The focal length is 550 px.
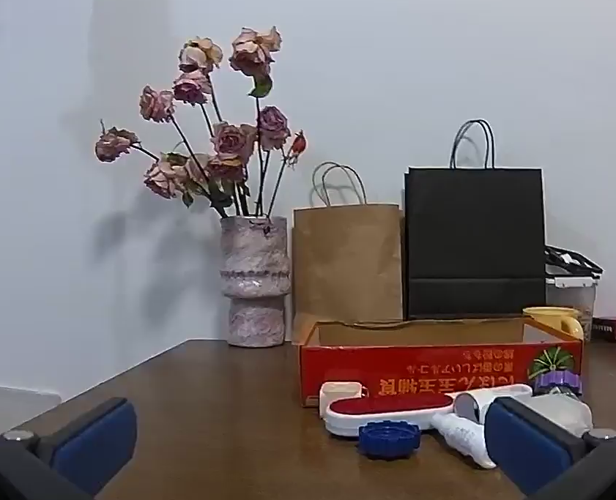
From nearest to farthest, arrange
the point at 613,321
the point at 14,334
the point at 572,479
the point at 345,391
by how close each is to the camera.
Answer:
1. the point at 572,479
2. the point at 345,391
3. the point at 613,321
4. the point at 14,334

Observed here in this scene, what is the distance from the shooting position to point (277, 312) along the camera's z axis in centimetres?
100.7

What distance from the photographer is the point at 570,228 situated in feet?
3.347

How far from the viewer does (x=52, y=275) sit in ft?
3.812

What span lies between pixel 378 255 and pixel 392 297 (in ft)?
0.267

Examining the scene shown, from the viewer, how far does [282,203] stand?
1092 mm

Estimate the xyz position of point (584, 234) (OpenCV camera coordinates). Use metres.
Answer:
(0.564, -0.035, 1.016)

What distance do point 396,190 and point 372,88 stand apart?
215mm

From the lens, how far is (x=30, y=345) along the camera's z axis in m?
1.171

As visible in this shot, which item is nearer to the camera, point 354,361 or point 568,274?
point 354,361

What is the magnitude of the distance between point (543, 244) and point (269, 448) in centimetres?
66.9

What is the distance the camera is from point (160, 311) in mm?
1130

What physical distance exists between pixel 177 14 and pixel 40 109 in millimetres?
397

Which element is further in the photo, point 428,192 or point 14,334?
point 14,334

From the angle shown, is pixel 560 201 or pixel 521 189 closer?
pixel 521 189

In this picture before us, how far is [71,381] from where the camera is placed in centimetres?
115.9

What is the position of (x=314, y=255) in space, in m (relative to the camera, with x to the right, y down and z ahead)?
(0.012, 0.011, 1.039)

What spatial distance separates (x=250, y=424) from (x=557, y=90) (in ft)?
2.981

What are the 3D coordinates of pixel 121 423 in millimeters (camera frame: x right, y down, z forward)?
(-44, 41, 119)

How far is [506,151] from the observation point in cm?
103.6

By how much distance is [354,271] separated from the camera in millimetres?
1008

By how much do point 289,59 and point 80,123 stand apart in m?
0.497

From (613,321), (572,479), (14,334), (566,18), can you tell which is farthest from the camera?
(14,334)
